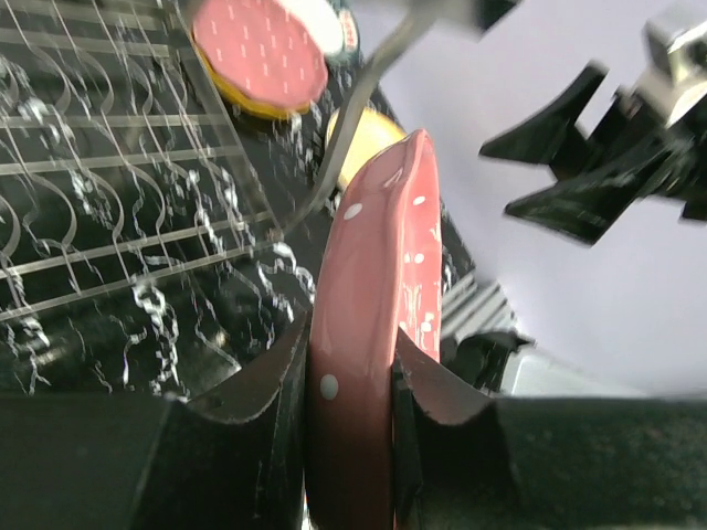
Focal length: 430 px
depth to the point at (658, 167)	0.312 m
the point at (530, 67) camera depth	0.682 m
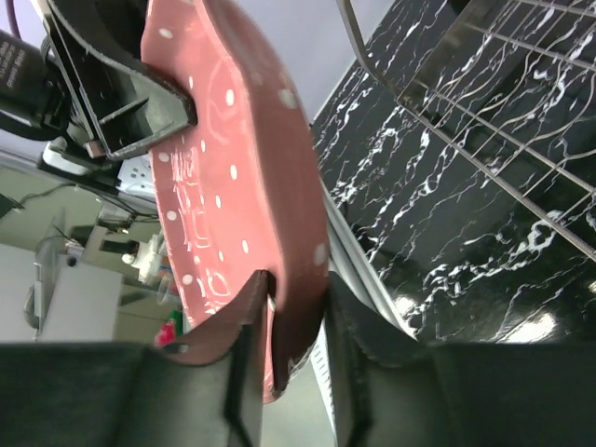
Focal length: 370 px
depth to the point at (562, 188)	0.349 m
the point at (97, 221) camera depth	0.896 m
